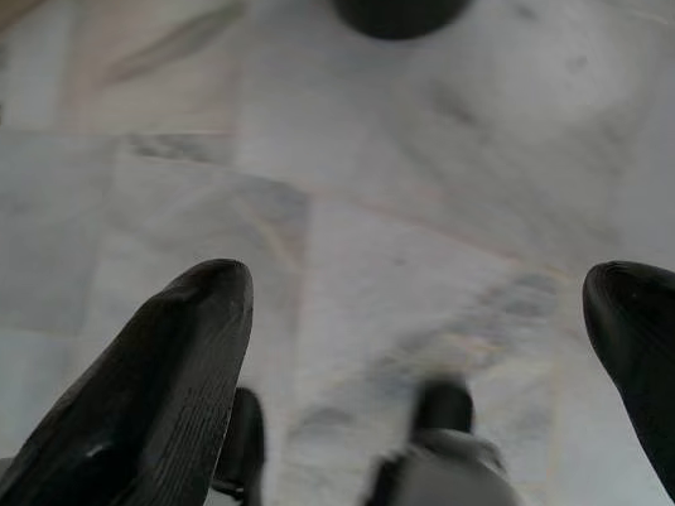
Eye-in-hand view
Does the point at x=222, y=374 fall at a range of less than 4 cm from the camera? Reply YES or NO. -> NO
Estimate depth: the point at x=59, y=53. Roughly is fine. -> approximately 86 cm
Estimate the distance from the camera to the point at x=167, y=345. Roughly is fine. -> approximately 7 cm
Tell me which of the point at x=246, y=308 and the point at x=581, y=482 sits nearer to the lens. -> the point at x=246, y=308
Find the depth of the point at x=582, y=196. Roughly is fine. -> approximately 65 cm
